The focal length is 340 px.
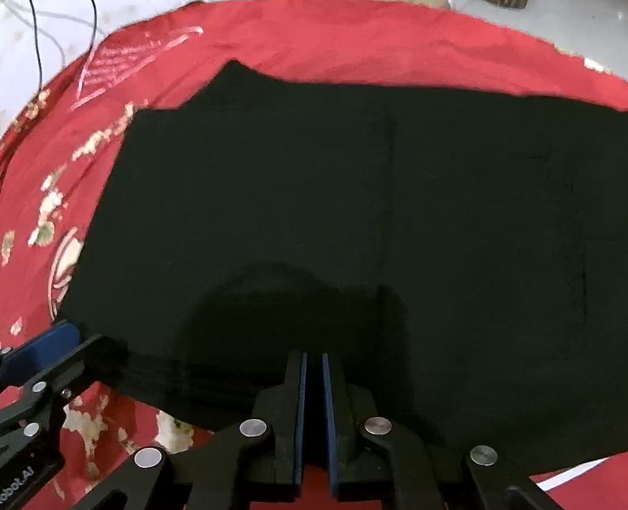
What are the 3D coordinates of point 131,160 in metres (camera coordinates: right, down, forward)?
(-0.134, -0.072, 0.217)

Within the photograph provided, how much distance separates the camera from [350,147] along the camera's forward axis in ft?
0.54

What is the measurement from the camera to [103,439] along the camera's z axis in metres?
0.15

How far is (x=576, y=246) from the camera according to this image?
0.373 ft

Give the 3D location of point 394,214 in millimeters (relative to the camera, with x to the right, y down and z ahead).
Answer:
(35, -18, 144)

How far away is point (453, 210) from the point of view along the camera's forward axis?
0.14m

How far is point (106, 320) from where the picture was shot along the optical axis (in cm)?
17.2

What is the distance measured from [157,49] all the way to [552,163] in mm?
465

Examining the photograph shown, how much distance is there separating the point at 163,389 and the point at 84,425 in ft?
0.29

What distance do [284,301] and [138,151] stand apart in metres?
0.17

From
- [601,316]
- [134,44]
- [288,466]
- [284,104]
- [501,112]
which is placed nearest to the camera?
[288,466]

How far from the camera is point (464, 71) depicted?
0.20 m

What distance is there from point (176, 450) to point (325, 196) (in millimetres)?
147

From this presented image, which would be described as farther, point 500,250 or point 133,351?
point 133,351

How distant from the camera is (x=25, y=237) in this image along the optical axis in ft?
0.88

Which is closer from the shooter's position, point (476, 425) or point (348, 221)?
point (476, 425)

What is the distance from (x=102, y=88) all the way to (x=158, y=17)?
22.1cm

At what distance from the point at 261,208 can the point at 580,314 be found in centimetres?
15.3

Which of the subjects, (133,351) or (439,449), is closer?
(439,449)

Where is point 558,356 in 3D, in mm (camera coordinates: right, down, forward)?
(93, 37, 99)

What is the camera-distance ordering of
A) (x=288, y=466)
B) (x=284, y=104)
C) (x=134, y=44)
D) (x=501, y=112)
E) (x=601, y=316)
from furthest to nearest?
(x=134, y=44), (x=284, y=104), (x=501, y=112), (x=601, y=316), (x=288, y=466)

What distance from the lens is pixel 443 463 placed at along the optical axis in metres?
0.06

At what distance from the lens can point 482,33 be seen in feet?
0.75
